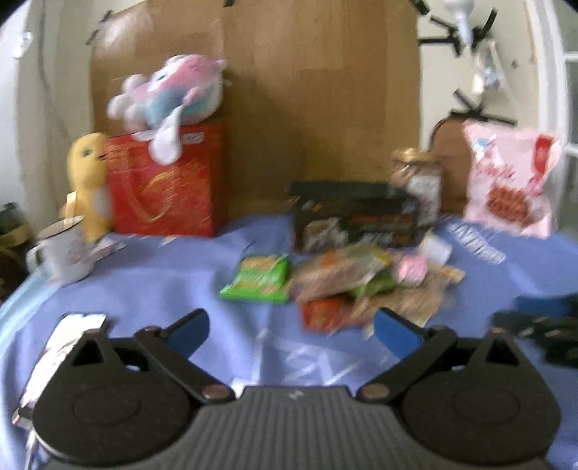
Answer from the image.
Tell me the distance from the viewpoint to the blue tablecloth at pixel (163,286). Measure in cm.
Its depth is about 30.7 centimetres.
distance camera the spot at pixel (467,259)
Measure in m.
It's roughly 0.357 metres from the lens.
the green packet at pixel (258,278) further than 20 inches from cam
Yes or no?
no
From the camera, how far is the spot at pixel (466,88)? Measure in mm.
That's 440 millimetres.
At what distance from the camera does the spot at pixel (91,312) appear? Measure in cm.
Roughly 25.1 centimetres from the viewpoint.
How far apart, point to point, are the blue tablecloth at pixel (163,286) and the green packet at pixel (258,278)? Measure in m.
That's roughly 0.126 metres.
